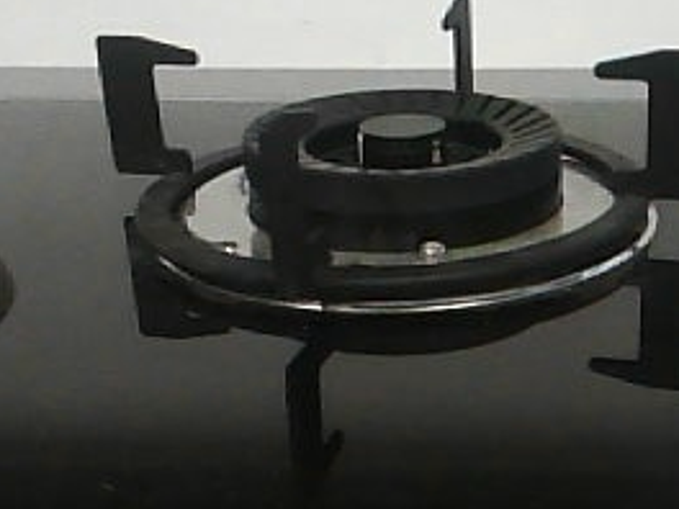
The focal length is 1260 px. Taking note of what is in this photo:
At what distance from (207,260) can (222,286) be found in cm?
1.3

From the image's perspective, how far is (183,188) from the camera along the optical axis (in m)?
0.464

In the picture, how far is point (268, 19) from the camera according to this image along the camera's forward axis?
72.2 cm

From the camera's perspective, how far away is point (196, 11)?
728 mm

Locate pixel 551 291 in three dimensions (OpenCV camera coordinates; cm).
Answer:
(6.3, 1.1, 37.6)

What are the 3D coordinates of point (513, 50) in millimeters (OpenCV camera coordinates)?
(96, -113, 705)

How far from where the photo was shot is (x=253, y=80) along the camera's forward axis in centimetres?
69.0

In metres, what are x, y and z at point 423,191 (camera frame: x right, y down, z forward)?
(0.026, -0.019, 0.392)

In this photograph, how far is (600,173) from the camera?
1.502 feet

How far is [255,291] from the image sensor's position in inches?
15.03

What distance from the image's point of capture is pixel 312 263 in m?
0.379

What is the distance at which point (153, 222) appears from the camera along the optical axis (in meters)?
0.432

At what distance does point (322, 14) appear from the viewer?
28.19 inches
